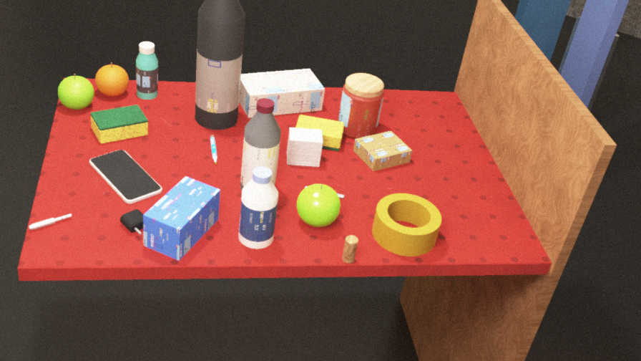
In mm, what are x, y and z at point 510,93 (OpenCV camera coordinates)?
(375, -172, 1499)

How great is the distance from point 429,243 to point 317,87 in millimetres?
479

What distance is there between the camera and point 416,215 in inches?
53.24

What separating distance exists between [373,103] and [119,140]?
0.50m

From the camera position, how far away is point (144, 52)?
60.34 inches

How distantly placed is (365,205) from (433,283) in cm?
61.2

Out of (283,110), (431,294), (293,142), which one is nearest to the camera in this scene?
(293,142)

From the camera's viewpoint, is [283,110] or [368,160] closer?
[368,160]

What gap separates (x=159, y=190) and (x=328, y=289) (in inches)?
37.94

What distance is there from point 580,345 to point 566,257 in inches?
37.57

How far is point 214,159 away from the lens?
1.44 meters

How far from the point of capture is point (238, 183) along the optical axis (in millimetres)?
1398

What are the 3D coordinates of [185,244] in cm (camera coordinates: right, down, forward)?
(-21.6, 10.2, 121.4)

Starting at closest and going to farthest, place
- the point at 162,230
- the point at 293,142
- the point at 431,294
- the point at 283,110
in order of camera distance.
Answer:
the point at 162,230, the point at 293,142, the point at 283,110, the point at 431,294

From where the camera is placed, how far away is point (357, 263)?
4.141ft

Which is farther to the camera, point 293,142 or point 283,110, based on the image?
point 283,110

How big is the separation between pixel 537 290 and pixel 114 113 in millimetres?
863

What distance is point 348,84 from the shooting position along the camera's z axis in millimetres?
1518

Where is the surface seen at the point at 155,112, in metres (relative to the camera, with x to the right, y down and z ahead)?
(-0.337, -0.138, 1.553)

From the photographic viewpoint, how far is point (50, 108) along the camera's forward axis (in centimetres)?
277.4

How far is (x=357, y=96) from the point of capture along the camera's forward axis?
1.51 m

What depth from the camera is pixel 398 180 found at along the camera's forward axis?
146.9 centimetres

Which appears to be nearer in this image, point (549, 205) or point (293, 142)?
point (549, 205)
